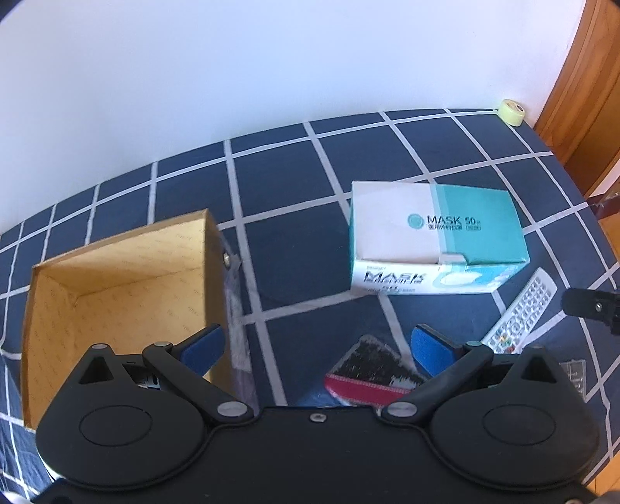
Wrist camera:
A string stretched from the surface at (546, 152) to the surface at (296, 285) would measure 64 cm.
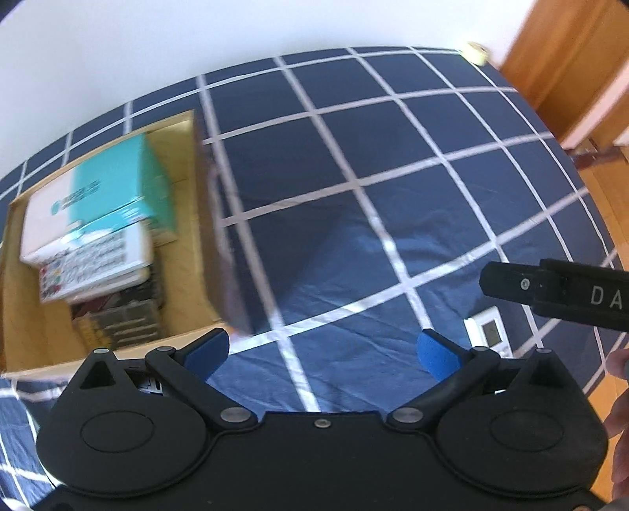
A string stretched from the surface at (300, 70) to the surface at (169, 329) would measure 47 cm.
